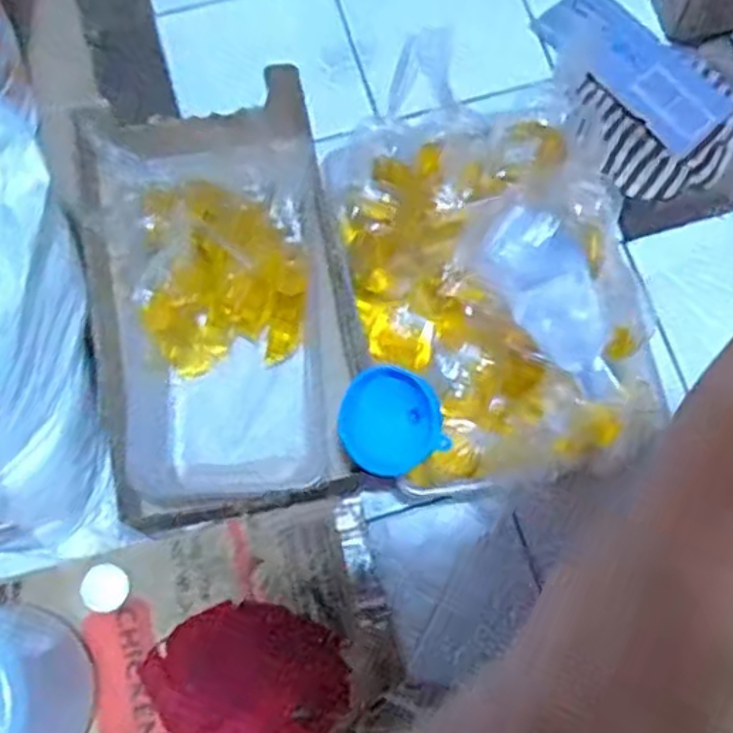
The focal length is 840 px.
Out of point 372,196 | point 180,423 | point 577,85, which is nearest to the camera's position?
point 372,196

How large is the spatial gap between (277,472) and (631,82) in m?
0.56

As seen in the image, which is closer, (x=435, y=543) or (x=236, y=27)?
(x=435, y=543)

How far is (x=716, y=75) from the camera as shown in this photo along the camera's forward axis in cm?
91.4

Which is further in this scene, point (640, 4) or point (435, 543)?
point (640, 4)

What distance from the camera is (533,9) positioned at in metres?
0.95

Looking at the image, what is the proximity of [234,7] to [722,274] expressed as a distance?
0.59 metres

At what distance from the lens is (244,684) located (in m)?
0.73

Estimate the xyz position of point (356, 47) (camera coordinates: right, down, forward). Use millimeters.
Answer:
(-11, -342, 925)

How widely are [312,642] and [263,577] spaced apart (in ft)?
0.24

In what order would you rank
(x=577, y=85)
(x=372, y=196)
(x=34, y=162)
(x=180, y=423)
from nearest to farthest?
(x=34, y=162), (x=372, y=196), (x=180, y=423), (x=577, y=85)

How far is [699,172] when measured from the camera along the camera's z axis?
0.89 meters

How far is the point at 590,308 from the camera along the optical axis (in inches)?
25.67

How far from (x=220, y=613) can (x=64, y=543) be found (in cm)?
15.5

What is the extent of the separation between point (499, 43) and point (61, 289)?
53.6 centimetres

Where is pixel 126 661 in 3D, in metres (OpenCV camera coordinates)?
(-0.208, 0.257, 0.727)

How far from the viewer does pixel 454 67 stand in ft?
2.98

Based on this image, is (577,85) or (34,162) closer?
(34,162)

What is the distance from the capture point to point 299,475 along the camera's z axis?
78.0cm

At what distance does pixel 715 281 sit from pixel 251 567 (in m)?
0.54

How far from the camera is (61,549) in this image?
0.76m

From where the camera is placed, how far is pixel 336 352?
786 mm

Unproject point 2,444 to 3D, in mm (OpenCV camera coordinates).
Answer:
(-282, 61, 656)
